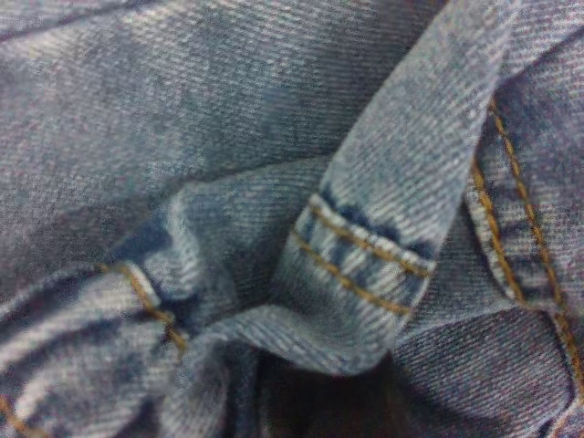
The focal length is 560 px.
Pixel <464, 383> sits 116 millimeters from the camera.
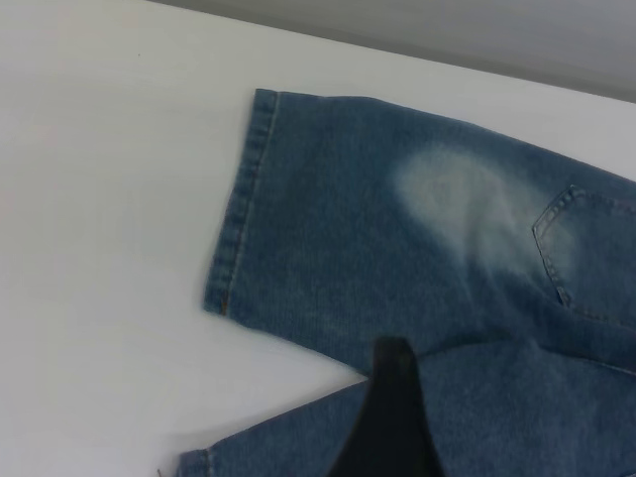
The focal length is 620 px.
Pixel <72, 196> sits 396 millimeters from the camera.
